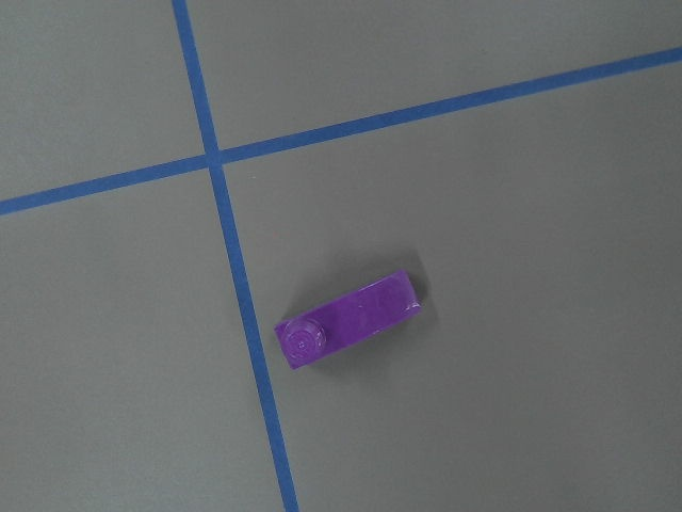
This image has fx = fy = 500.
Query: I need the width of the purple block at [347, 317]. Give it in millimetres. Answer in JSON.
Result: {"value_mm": 30}
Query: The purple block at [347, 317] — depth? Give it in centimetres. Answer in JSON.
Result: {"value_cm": 31}
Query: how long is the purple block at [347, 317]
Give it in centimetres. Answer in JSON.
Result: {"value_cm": 9}
